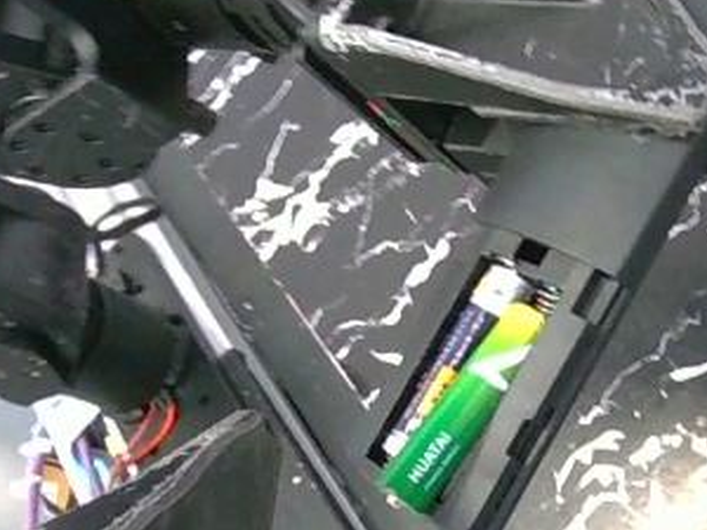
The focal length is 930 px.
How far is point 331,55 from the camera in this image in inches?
7.90

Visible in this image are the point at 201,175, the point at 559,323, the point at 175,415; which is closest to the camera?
the point at 559,323

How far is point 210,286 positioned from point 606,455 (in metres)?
0.28

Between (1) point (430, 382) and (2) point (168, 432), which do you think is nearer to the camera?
(1) point (430, 382)

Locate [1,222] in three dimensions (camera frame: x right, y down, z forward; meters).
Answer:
(-0.152, -0.017, 0.438)

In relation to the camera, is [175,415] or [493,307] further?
[175,415]

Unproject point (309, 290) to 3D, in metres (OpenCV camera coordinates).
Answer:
(-0.022, 0.015, 0.516)

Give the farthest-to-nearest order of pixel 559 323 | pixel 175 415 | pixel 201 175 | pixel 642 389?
pixel 201 175
pixel 175 415
pixel 642 389
pixel 559 323

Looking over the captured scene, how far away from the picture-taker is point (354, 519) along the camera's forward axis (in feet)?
1.45

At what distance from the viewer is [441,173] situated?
0.50 metres

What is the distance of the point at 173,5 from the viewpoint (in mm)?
283

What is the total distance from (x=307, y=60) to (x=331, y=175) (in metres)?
0.33

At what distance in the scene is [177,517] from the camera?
10.9 cm

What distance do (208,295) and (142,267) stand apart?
0.185 ft

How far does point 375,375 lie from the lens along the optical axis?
46.6 centimetres

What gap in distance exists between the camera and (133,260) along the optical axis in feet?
1.97

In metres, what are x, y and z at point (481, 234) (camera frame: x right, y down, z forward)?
(0.026, -0.006, 0.183)

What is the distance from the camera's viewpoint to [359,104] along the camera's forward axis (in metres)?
0.22

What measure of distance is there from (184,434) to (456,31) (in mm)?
365

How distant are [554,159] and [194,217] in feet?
1.46

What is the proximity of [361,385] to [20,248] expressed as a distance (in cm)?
16.7

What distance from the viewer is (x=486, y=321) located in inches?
6.86
